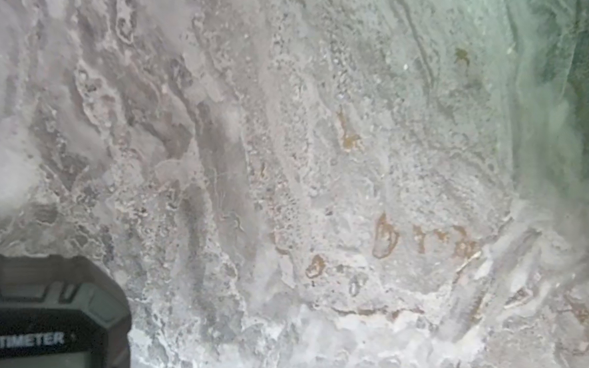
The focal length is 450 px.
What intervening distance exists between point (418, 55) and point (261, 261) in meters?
0.096

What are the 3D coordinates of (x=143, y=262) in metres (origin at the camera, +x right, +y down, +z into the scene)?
(-0.048, 0.023, 0.134)

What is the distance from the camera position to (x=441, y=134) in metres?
0.201

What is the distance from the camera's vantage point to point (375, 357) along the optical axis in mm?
187

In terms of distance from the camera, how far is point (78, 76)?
4.86 inches

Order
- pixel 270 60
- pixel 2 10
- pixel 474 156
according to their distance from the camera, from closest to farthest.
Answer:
pixel 2 10, pixel 270 60, pixel 474 156

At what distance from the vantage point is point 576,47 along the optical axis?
0.795 ft

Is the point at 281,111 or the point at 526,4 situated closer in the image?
the point at 281,111

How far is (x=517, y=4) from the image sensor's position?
22.0 centimetres

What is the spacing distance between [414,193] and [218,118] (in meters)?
0.089

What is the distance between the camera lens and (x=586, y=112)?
0.249 meters

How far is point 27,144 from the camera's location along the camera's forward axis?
116 mm

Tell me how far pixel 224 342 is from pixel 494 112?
0.481 ft

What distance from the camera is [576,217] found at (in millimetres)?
251

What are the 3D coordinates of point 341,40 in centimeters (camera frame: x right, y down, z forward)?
(1.4, -4.6, 17.3)

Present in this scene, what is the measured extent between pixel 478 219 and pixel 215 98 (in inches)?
5.12

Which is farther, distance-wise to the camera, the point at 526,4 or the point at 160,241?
the point at 526,4

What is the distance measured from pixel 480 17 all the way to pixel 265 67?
100 mm

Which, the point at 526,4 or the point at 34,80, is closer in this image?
the point at 34,80

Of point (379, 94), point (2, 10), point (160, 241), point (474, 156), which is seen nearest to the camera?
point (2, 10)

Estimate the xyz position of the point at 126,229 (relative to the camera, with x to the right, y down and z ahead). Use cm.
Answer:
(-5.2, 1.3, 13.1)

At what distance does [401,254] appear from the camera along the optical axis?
0.631ft
